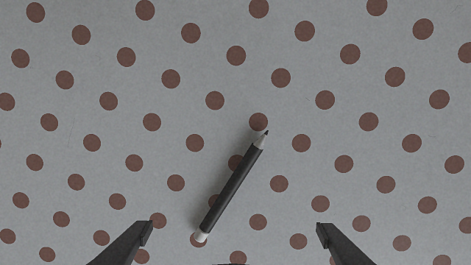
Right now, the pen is 52 millimetres from the gripper tips.
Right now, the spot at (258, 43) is 107 millimetres from the gripper tips.
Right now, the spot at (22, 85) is 163 millimetres from the gripper tips.
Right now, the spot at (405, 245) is 132 millimetres from the gripper tips.
